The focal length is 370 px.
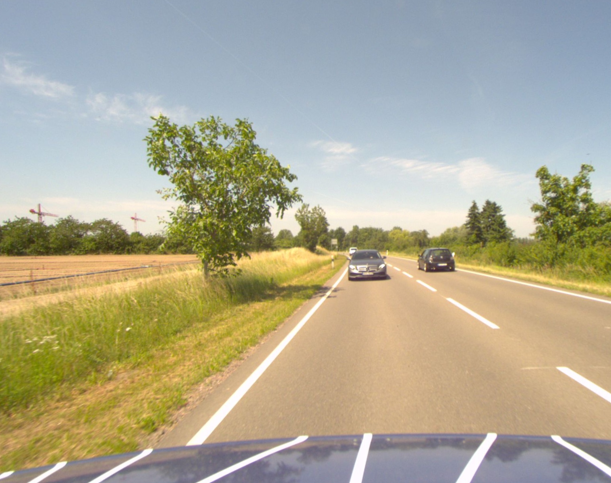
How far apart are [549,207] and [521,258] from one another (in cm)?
392

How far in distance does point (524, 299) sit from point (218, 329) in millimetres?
8216

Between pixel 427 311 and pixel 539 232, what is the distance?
1463cm

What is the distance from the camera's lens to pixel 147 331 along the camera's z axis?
7337 millimetres

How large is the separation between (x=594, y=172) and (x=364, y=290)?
14351mm

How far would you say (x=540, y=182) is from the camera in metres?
18.6

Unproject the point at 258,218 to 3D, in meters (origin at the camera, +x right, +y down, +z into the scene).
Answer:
(-1.52, -0.77, 13.30)

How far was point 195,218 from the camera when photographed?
11721mm

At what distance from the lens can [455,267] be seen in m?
17.9

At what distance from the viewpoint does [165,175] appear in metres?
10.9

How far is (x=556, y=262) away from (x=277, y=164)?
49.6 ft

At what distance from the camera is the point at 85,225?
65305mm

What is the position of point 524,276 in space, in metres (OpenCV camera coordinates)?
(10.07, 1.63, 15.36)

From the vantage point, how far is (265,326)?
27.7 feet

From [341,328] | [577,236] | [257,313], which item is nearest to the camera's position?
[341,328]

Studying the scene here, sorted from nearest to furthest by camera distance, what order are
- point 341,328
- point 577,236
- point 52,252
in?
point 341,328 → point 577,236 → point 52,252

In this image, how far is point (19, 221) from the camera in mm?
63032

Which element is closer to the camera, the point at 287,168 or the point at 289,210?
the point at 287,168

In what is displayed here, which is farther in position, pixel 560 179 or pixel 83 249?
pixel 83 249

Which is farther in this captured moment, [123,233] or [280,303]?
[123,233]

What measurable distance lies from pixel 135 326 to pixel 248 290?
18.5 feet

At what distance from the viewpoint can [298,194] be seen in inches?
511

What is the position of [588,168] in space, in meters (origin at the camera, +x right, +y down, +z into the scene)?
(15.03, -3.88, 17.29)
